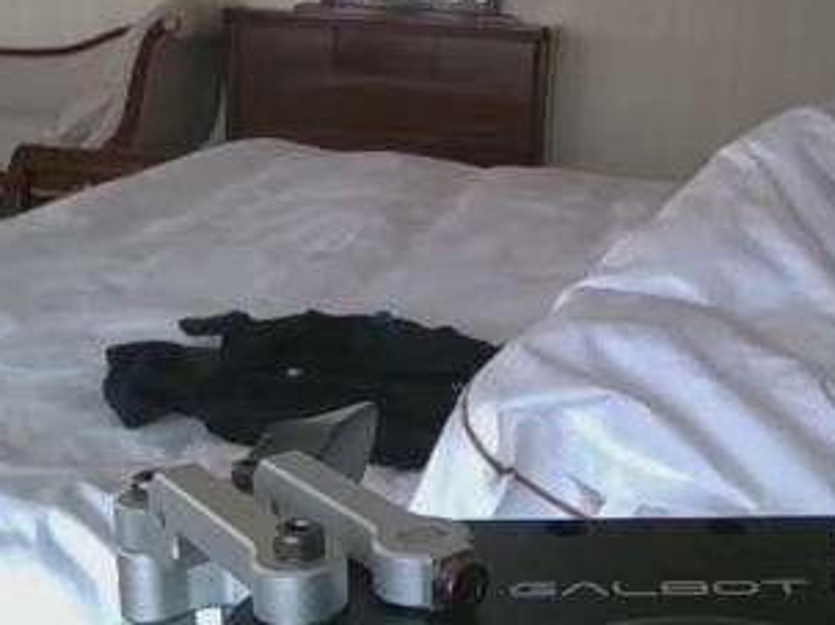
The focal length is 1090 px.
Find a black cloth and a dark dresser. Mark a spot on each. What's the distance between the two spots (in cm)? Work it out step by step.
Black cloth: at (315, 362), depth ≈ 104.3 cm
Dark dresser: at (332, 78), depth ≈ 384.7 cm
Difference in the image plane ≈ 79.3 cm
Depth difference = 384.7 - 104.3 = 280.4 cm
Straight-line distance = √(difference in the image plane² + depth difference²) = √(79.3² + 280.4²) = 291.4 cm
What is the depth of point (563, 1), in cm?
425.0
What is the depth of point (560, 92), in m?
4.305
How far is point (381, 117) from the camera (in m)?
3.856
